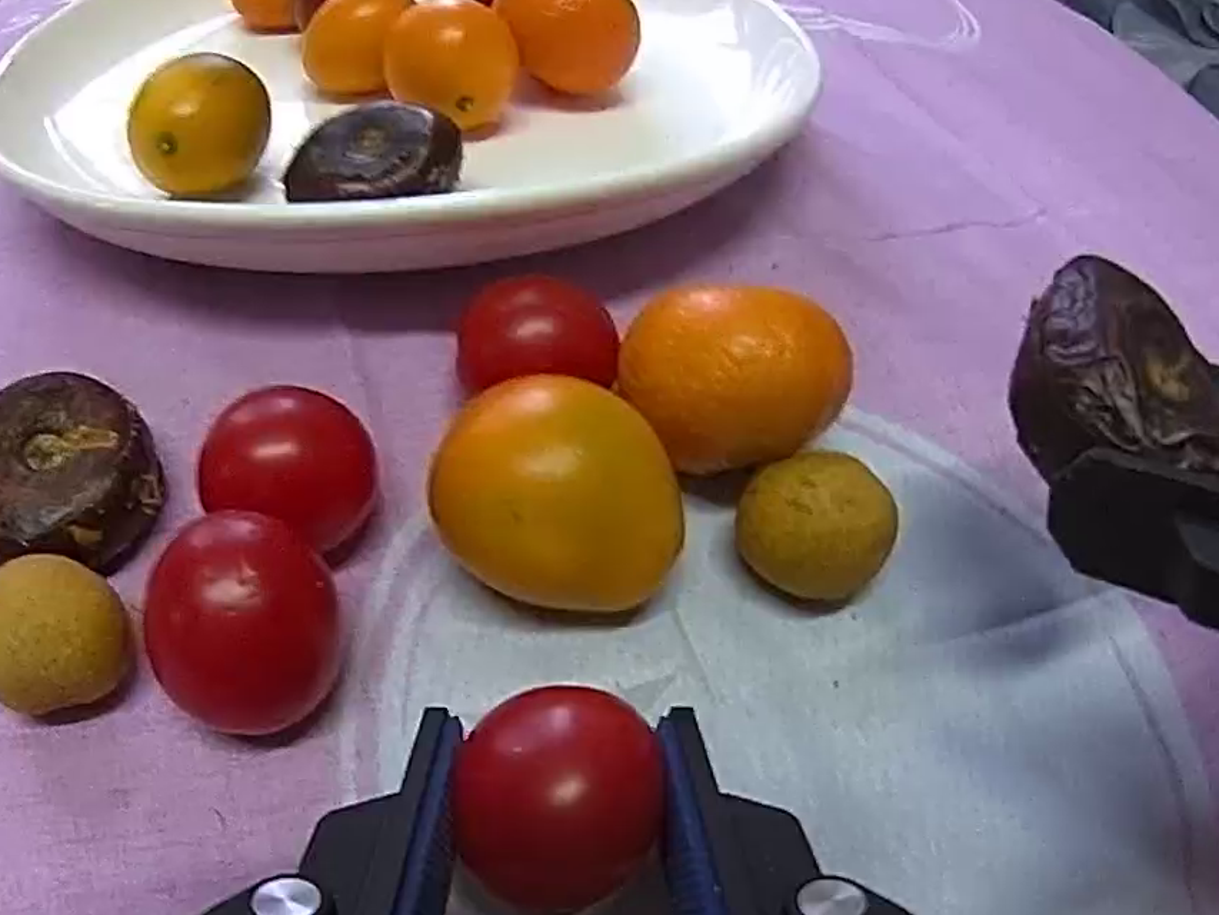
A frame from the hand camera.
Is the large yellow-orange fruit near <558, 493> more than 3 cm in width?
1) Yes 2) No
1
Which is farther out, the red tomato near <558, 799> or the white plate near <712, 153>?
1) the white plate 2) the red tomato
1
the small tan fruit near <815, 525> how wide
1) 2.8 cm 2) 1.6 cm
1
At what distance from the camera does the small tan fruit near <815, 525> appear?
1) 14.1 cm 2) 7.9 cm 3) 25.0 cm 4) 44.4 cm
1
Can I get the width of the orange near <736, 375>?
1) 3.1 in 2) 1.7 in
2
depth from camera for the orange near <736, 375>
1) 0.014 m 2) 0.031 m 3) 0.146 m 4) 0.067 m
3
